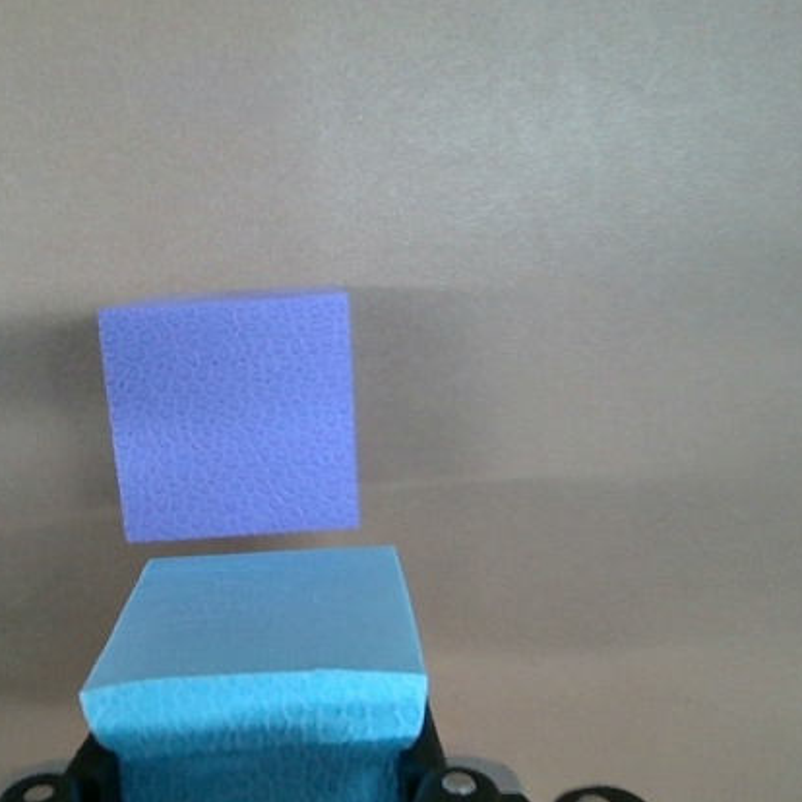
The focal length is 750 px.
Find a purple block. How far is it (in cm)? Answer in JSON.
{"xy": [235, 415], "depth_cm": 18.0}
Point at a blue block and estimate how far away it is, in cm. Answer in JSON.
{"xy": [256, 739], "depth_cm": 12.9}
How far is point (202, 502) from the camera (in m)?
0.186
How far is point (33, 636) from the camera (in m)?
0.258
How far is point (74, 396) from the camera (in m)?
0.236
